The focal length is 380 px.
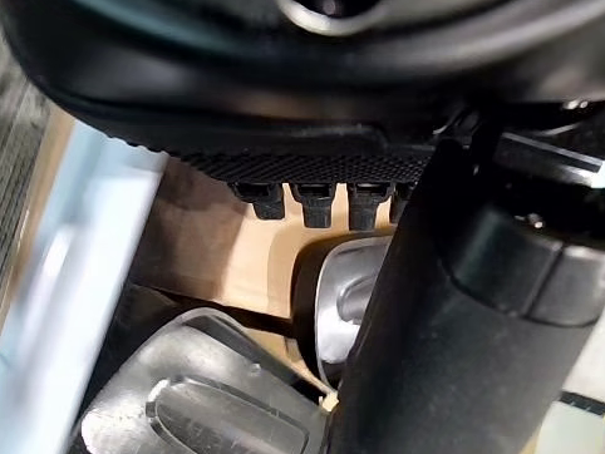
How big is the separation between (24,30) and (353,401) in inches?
3.18

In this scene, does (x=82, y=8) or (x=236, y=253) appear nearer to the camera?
(x=82, y=8)

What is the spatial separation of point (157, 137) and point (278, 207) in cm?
8.1

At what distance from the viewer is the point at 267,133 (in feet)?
0.216

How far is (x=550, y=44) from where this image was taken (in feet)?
0.146

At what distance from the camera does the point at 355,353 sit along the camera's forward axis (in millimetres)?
80

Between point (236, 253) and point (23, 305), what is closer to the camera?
point (23, 305)

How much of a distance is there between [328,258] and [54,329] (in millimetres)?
191

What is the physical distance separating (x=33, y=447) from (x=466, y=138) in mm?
210

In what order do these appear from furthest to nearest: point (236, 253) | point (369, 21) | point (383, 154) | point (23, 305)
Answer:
point (236, 253) > point (23, 305) > point (383, 154) > point (369, 21)

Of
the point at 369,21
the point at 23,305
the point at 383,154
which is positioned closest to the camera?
the point at 369,21

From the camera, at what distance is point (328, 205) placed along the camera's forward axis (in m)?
0.150

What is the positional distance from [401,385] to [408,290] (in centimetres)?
1.9

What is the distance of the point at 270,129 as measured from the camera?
0.065m

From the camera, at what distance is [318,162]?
8.7cm

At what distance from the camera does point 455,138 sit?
0.064m

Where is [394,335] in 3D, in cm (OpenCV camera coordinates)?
(1.7, 2.0, 6.8)

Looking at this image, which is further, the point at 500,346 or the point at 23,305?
the point at 23,305

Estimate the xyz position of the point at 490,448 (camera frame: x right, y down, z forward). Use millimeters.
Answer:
(35, 41, 65)

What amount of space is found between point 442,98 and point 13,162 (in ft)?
2.081

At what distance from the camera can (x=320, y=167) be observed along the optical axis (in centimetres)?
9.0

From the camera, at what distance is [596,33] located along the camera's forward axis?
0.141 ft

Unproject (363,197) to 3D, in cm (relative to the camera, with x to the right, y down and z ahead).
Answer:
(2.2, -1.0, 13.5)
